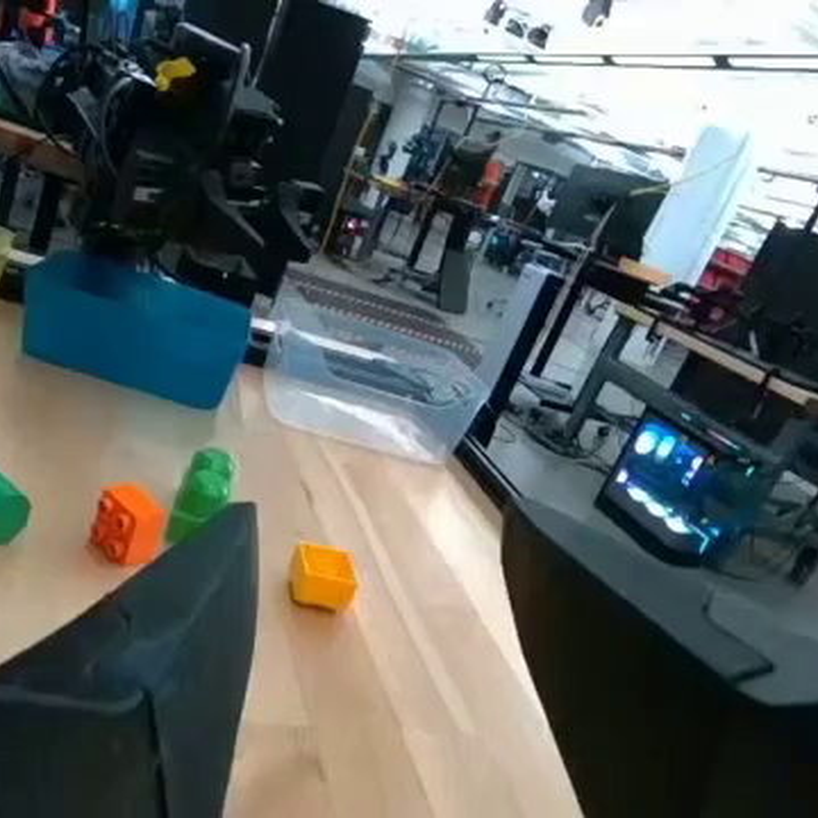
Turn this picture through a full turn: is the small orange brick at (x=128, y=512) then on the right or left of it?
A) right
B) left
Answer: B
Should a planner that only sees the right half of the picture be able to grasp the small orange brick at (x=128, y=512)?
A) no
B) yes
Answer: A
